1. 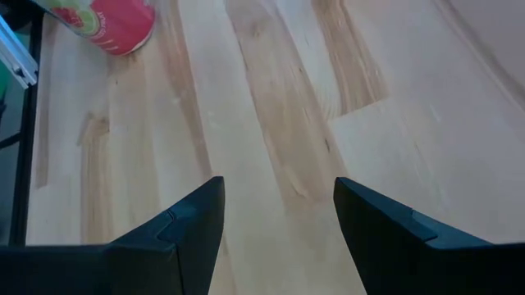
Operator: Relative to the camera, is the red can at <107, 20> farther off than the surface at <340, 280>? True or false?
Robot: true
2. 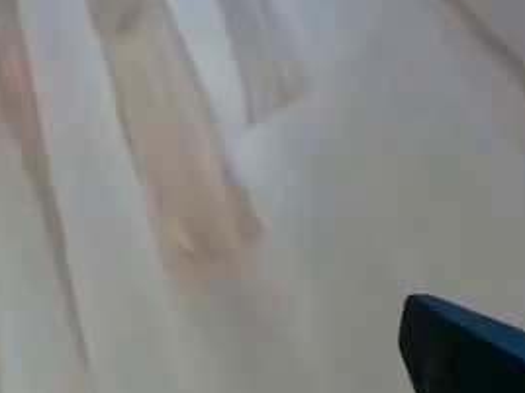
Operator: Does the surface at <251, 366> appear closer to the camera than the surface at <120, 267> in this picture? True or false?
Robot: true
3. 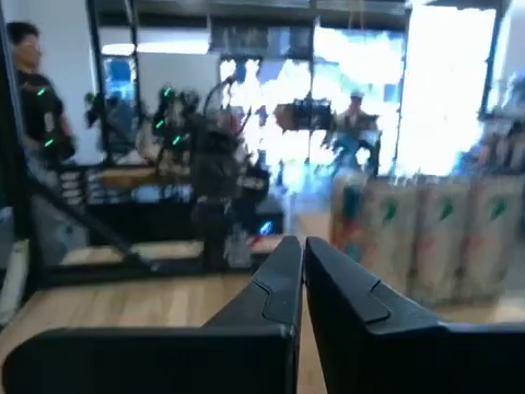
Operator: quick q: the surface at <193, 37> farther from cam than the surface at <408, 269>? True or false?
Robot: true
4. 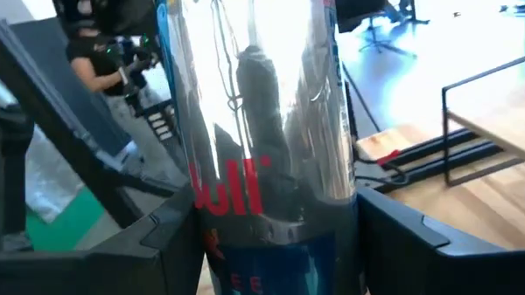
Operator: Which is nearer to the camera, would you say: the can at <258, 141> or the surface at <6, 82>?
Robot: Should be the can at <258, 141>.
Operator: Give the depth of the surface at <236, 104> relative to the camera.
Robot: Roughly 7.4 cm.
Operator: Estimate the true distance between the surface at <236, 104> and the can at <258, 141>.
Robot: They're about 1.1 cm apart.
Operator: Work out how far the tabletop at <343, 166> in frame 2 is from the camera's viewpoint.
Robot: 24.6 cm or so.
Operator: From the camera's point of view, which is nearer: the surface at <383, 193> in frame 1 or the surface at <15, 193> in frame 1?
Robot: The surface at <383, 193> in frame 1 is closer.
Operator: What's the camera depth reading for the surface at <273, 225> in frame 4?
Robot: Its depth is about 7.6 cm.
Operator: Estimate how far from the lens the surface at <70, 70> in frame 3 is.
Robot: Somewhere near 256.6 cm.
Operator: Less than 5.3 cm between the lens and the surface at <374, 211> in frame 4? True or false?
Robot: false
